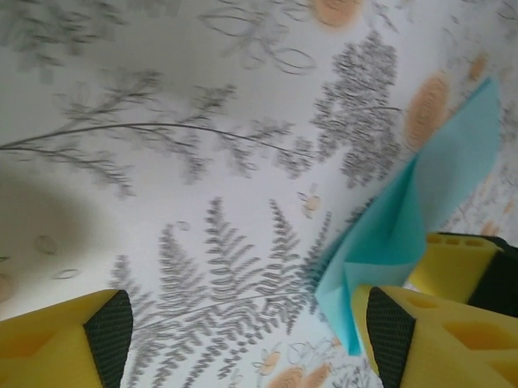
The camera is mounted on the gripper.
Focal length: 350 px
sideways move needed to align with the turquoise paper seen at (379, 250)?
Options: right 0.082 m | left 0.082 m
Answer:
right 0.082 m
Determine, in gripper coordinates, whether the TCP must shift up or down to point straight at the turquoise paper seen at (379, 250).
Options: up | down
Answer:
down
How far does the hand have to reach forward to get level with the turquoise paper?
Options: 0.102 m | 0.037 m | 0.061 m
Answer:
0.102 m
